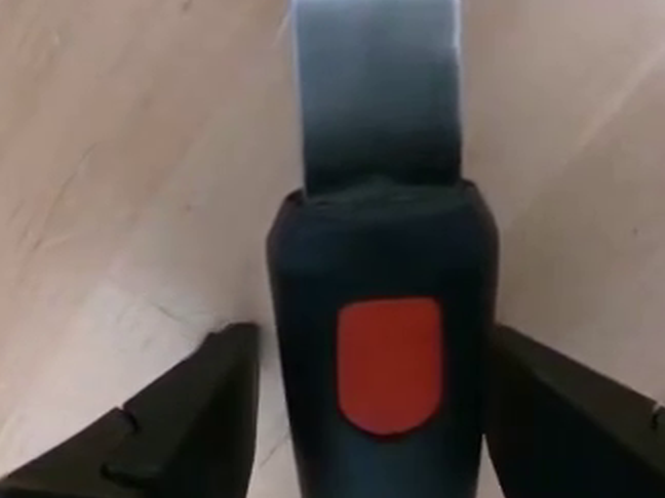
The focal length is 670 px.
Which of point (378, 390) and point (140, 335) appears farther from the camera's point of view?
point (140, 335)

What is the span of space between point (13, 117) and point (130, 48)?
19 millimetres

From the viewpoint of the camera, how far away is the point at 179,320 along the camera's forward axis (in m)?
0.104

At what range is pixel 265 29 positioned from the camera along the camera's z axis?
8.7 cm

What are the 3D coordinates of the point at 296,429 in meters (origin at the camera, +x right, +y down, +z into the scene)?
(-0.005, 0.023, 0.086)

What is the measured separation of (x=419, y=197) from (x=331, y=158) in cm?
1.1

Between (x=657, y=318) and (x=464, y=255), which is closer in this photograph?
(x=464, y=255)

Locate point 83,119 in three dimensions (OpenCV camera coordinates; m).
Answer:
(-0.035, -0.018, 0.090)

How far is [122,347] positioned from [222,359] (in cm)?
2.5

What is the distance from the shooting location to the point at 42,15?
0.085 meters

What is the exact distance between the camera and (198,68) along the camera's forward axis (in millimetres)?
89

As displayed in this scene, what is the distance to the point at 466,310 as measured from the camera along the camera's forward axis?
3.01 inches

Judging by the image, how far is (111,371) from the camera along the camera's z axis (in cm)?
10.7

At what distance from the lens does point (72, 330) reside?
10.4 cm

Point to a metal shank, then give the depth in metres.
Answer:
(378, 54), 0.075 metres

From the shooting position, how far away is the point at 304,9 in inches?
2.89

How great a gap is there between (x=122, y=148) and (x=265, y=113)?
0.021m
